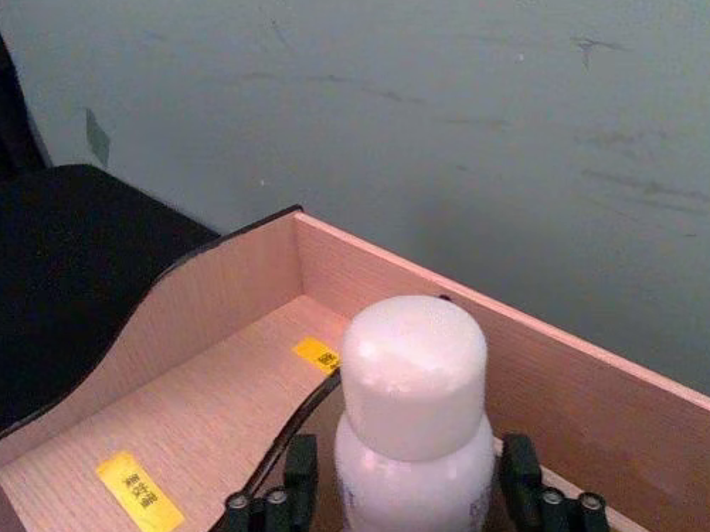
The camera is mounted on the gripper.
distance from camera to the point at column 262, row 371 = 28.3 cm
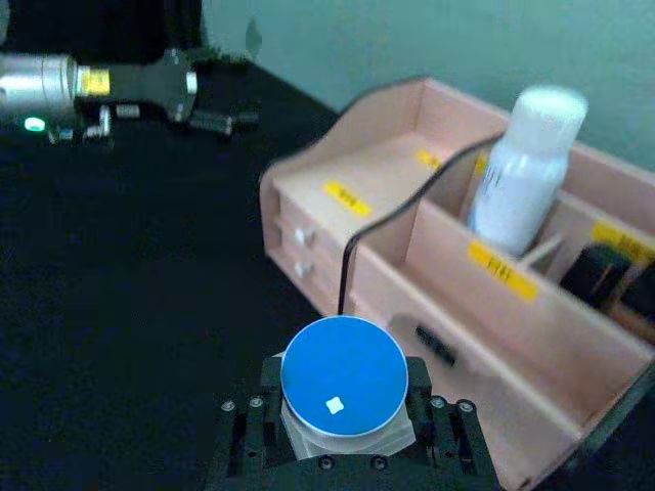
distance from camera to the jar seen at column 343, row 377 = 14.9 cm
